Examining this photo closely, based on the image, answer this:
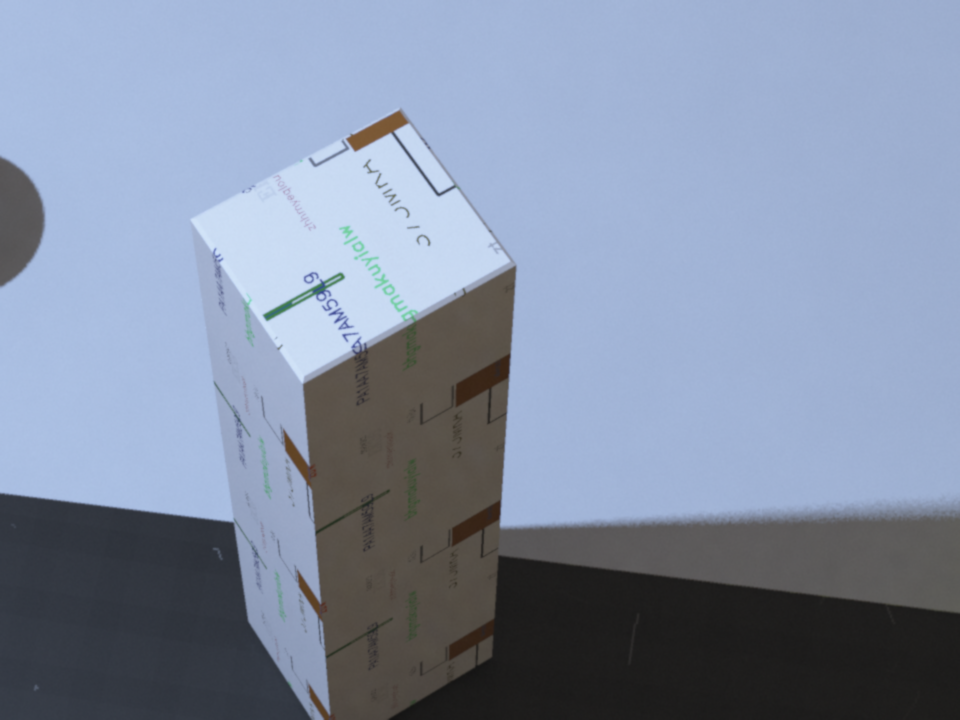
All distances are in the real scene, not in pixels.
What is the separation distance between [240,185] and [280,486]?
0.192m

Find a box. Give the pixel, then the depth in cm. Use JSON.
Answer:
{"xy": [362, 415], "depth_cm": 51.4}

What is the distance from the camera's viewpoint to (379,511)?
55.6cm

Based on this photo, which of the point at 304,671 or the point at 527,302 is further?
the point at 527,302

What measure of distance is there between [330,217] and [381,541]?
3.62 inches

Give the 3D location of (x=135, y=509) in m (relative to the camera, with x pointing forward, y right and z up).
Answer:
(0.689, -0.084, -0.036)

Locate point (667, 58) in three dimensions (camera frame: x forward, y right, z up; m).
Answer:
(0.751, 0.050, 0.080)

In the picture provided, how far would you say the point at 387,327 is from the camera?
493 millimetres

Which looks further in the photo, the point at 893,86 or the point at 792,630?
the point at 893,86

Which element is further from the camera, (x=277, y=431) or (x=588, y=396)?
(x=588, y=396)

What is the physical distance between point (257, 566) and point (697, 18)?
219mm

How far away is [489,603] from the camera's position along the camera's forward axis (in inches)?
25.18

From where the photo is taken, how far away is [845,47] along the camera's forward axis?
753 millimetres

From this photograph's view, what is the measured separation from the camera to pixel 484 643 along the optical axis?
661mm

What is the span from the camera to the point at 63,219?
0.725 m

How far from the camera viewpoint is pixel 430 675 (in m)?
0.657

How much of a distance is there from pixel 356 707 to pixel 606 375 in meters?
0.115

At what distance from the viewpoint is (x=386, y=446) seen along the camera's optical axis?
1.745ft
